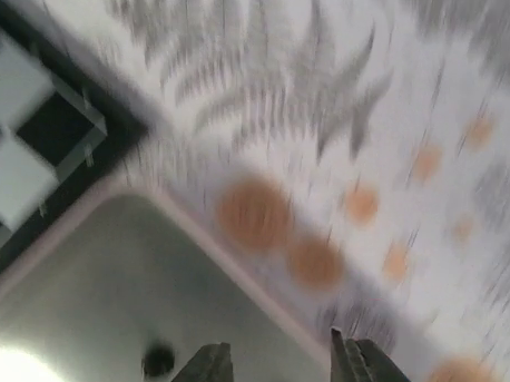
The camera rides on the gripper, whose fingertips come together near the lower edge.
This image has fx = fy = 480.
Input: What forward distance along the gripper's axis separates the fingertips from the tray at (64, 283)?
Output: Close to 11.7 centimeters.
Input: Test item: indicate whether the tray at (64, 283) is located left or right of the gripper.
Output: My answer: left.
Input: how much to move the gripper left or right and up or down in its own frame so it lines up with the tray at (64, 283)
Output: Shift 11.1 centimeters to the left and 6.5 centimeters down.
